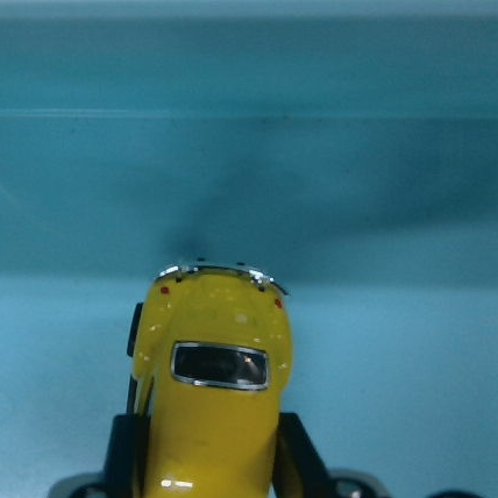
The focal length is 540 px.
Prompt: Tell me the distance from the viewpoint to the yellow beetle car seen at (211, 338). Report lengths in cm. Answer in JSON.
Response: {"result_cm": 14.3}

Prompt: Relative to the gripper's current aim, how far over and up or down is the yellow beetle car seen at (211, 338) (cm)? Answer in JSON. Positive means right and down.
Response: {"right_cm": 0.0, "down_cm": -3.7}

